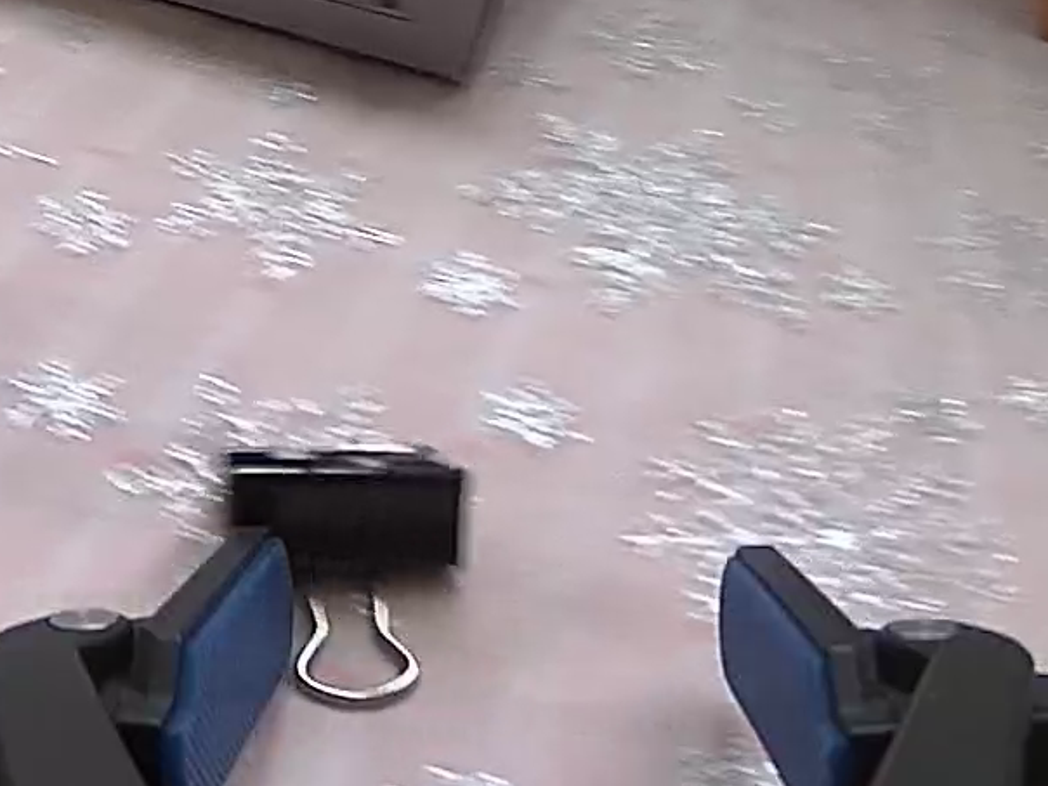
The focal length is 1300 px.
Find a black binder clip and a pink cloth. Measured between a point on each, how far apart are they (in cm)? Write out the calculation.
Black binder clip: at (354, 514), depth ≈ 17.1 cm
Pink cloth: at (769, 240), depth ≈ 27.4 cm
Gap across the image ≈ 8.5 cm
Depth gap = 27.4 − 17.1 = 10.3 cm
Distance = √(gap across the image² + depth gap²) = √(8.5² + 10.3²) = 13.4 cm
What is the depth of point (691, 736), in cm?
16.4
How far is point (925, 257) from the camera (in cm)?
28.4
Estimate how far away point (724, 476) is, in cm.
20.8
